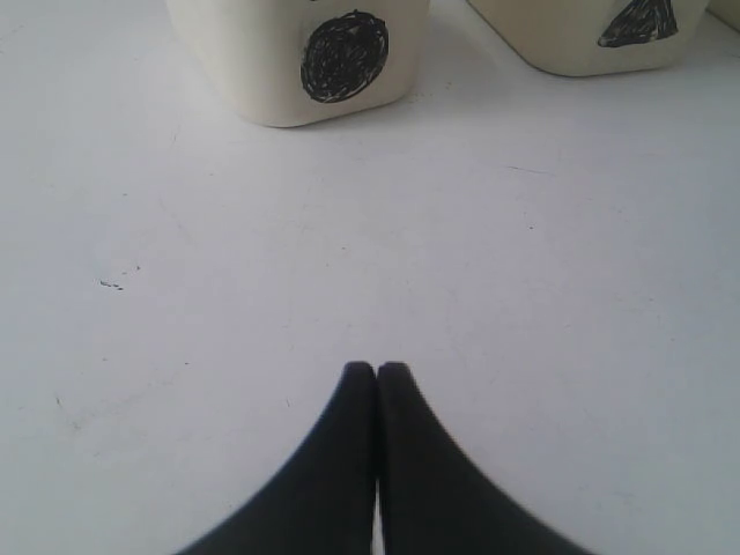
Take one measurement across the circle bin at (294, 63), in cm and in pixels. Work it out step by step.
True size ≈ 15.9 cm
Opposite edges: (201, 63), (417, 63)
Size in the image = 417 − 201 = 216 px
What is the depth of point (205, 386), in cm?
26.0
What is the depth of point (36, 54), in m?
0.48
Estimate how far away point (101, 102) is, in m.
0.43
